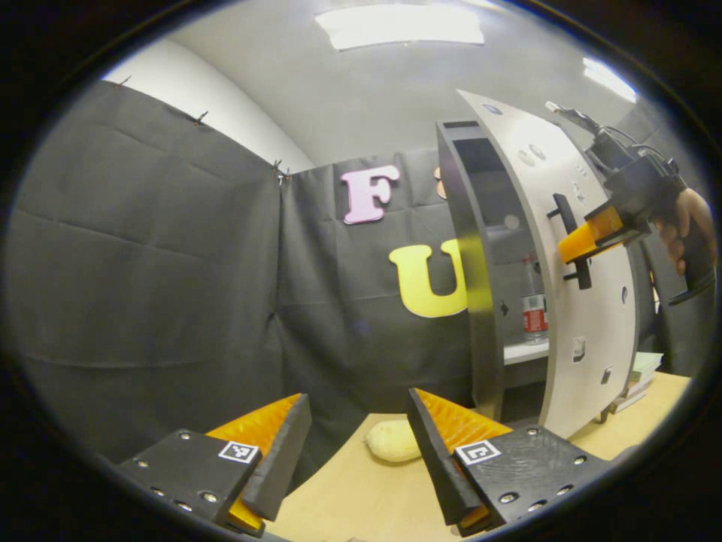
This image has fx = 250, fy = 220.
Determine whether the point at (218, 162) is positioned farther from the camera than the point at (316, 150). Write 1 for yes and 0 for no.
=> 0
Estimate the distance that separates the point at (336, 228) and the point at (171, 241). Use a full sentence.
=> Going straight from the point at (336, 228) to the point at (171, 241) covers 679 mm.
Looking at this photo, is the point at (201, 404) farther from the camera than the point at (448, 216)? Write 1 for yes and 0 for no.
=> 0
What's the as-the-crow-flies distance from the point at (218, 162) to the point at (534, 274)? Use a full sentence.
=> The point at (534, 274) lies at a distance from the point at (218, 162) of about 1192 mm.
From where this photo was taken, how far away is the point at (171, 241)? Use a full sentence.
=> Seen from the camera, the point at (171, 241) lies at a depth of 571 mm.
